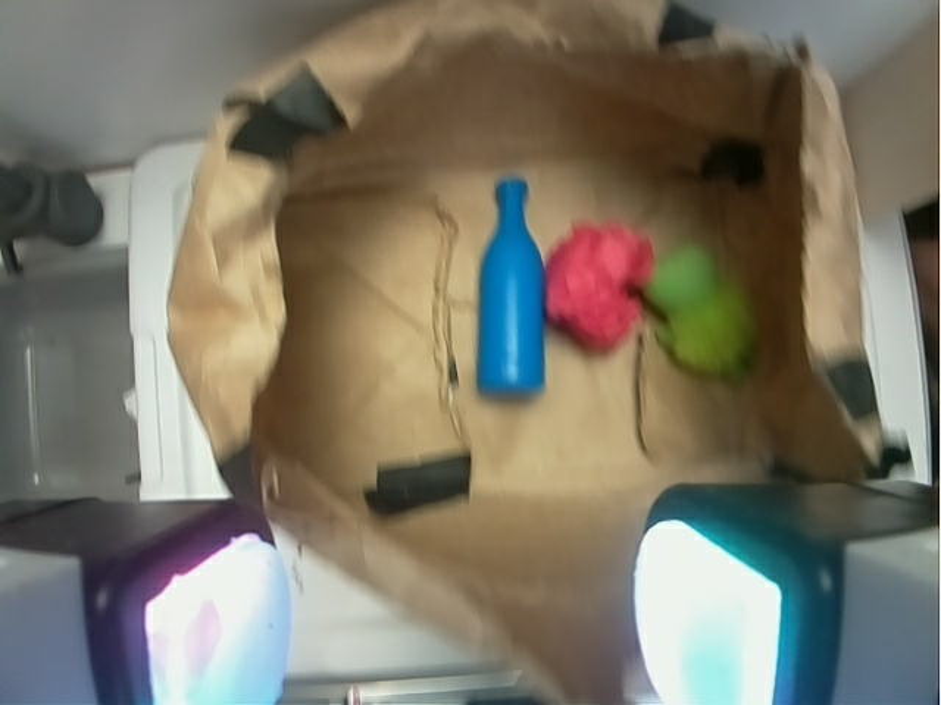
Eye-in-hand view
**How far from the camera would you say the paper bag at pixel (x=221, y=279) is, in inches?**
around 6.1 inches

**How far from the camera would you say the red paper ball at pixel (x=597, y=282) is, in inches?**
around 8.6 inches

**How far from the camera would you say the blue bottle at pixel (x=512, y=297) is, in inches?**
around 9.1 inches

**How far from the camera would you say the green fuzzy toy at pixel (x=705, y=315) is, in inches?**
around 9.1 inches

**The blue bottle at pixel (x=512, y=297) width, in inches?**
around 1.2 inches

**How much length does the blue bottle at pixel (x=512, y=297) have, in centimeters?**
around 11.5 centimeters

